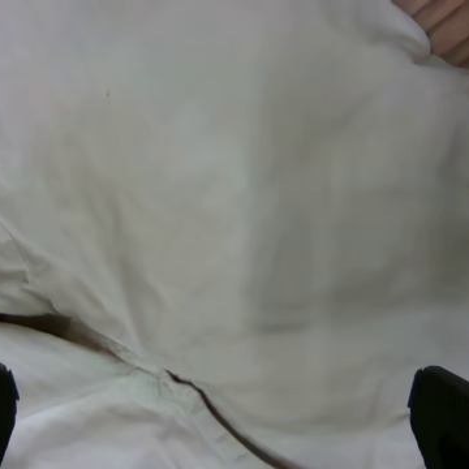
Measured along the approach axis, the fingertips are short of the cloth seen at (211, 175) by 0.159 m.
